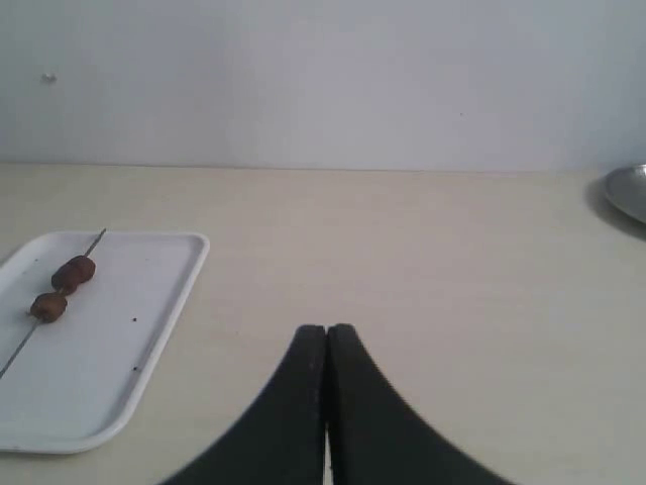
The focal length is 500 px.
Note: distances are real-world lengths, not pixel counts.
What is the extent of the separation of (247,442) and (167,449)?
28.4 cm

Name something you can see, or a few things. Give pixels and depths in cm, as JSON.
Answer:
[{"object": "tray", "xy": [163, 318], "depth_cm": 42.1}, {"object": "round grey metal dish", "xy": [631, 191], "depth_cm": 58.8}]

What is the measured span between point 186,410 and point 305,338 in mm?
272

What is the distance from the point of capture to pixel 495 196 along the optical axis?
60.6 cm

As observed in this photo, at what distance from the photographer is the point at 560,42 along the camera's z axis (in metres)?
0.558

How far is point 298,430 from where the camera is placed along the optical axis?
7.3cm

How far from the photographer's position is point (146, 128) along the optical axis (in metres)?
0.684

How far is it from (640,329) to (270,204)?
389 millimetres

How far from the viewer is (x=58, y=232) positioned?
1.756 ft

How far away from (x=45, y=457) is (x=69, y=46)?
50.9 cm

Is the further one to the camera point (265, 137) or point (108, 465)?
point (265, 137)

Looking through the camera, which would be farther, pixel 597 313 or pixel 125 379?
pixel 597 313

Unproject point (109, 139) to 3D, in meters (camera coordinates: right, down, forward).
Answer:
(-0.296, -0.116, 0.701)

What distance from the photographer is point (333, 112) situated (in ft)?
2.093

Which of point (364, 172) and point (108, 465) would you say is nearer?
point (108, 465)

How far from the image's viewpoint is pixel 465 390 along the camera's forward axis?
1.160 feet

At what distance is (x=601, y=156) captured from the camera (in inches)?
24.82

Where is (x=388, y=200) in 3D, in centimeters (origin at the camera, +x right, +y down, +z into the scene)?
(8.1, -2.7, 60.4)
